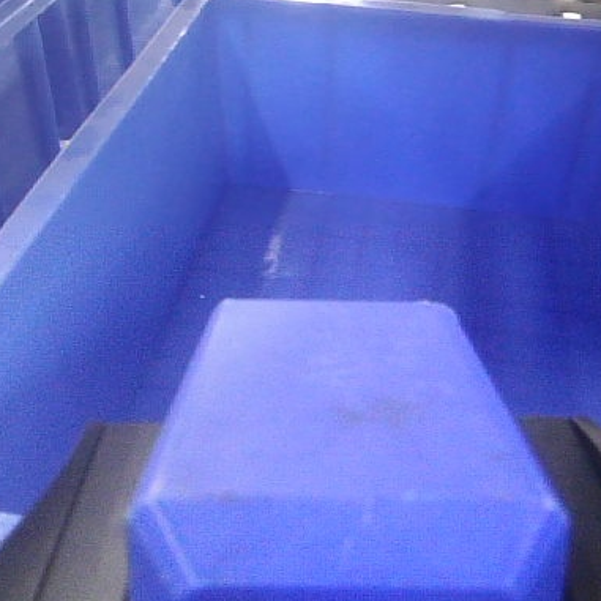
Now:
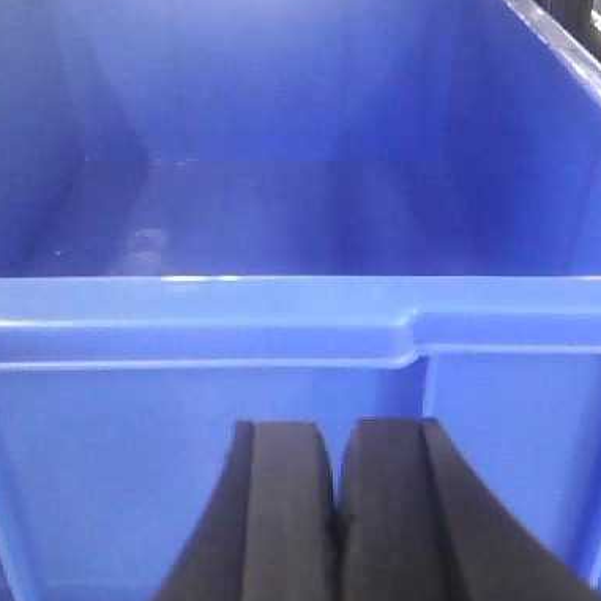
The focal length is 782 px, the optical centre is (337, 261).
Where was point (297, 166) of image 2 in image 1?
[432, 213]
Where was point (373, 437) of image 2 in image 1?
on the gripper
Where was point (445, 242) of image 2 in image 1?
[575, 330]
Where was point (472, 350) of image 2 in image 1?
out of view
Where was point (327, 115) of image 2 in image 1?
[469, 167]
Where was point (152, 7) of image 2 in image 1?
[311, 51]
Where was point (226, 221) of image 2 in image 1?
[359, 275]
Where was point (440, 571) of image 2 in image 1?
on the gripper
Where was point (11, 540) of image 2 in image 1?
out of view
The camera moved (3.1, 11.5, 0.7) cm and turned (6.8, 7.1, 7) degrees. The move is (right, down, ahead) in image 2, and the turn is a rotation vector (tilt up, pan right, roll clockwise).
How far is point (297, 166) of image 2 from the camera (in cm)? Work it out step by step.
Match in image 1: (432, 213)
Lens distortion: small
With the camera's turn undone = (432, 213) rotated by (-6.8, -7.1, -7) degrees = (334, 301)
Disparity in y = 301 - 166 = 135 px
Pixels from centre = 301 - 261 = 40 px
Depth = (focal length * move down - pixels from centre * move ahead) / disparity = (782 * 11.5 - 40 * 0.7) / 135 = (8993 - 28) / 135 = 8965 / 135 = 66.4 cm
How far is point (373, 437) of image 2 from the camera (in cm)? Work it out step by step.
Match in image 1: it moves with the camera, so can't triangulate
Depth by eye ≈ 10.7 cm
